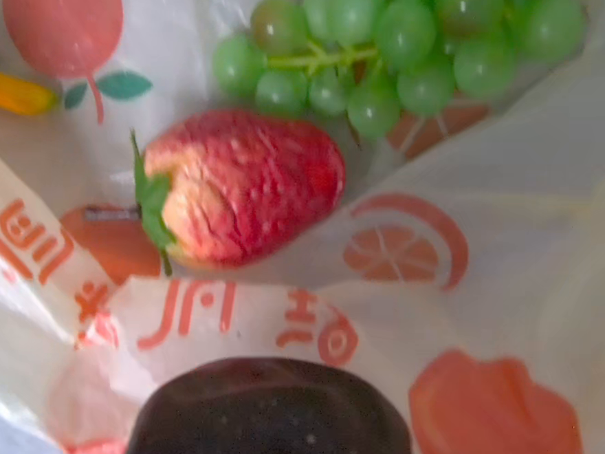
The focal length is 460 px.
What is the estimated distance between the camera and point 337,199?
170 mm

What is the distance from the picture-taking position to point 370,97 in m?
0.165

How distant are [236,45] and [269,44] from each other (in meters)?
0.012

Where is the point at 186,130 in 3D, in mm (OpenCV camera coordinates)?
(-37, -28, 147)

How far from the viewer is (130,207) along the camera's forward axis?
6.89 inches

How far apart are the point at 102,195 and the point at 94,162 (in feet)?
0.039

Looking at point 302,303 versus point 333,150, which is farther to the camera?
point 333,150

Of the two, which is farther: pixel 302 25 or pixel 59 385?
pixel 302 25

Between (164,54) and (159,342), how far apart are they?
102mm

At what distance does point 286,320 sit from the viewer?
14.1 centimetres

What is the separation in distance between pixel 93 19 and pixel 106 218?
0.069 metres

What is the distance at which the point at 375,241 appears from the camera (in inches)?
6.46

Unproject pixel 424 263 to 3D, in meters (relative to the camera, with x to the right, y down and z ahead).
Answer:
(0.041, 0.012, 0.161)

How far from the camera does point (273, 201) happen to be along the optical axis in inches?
5.93

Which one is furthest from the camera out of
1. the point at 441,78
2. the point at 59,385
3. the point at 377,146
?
the point at 377,146

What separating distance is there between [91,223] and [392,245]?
0.112 meters

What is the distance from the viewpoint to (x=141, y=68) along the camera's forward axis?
0.175 metres

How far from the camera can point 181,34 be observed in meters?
0.175

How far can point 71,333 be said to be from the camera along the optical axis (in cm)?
14.0

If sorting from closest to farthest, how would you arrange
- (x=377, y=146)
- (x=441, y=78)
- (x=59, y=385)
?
(x=59, y=385) → (x=441, y=78) → (x=377, y=146)

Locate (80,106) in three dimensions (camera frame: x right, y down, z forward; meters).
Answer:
(-0.085, -0.043, 0.173)

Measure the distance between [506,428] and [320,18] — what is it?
13.1 centimetres
